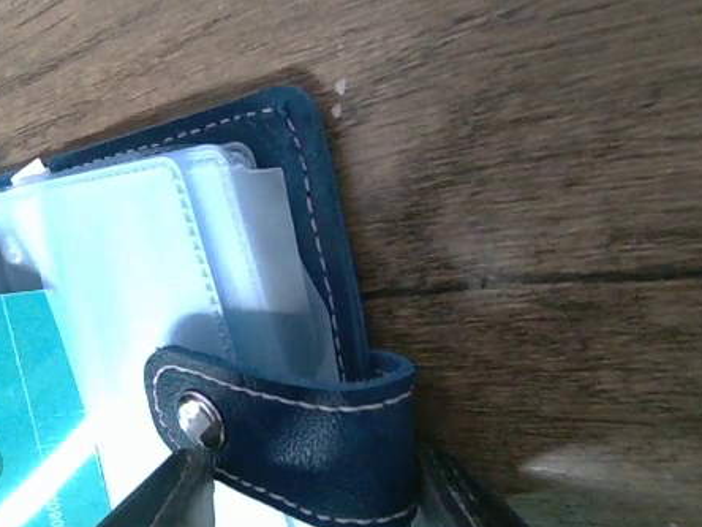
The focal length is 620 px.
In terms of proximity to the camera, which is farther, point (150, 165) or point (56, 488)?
point (56, 488)

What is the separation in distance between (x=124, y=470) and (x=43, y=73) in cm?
8.1

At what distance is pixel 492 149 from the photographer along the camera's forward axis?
3.06 inches

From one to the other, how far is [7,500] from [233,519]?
5.9 cm

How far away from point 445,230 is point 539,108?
0.064 ft

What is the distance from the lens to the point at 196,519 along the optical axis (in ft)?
0.276

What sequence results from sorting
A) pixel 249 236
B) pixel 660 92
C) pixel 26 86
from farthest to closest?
pixel 26 86 → pixel 249 236 → pixel 660 92

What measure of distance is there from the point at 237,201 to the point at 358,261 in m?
0.020

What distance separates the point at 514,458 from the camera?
0.295 ft

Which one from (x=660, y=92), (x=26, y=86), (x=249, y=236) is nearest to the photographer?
(x=660, y=92)

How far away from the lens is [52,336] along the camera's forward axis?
0.120 m

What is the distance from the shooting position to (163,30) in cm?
9.5

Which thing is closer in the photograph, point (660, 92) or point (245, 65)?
point (660, 92)

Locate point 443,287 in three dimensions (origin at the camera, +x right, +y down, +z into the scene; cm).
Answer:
(1.3, 0.3, 8.7)

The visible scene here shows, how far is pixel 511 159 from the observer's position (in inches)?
3.03

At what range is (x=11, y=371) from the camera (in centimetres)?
12.1

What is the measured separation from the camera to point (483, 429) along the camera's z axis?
91 millimetres

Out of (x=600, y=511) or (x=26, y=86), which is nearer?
(x=600, y=511)

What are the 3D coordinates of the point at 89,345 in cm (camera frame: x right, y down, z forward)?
(-5.1, 1.6, 11.6)

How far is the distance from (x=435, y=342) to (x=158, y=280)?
1.79 inches

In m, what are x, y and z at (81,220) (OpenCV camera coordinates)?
(-0.048, -0.008, 0.106)

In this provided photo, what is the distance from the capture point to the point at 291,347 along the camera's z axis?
0.092 metres

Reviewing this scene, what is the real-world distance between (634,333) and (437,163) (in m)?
0.032
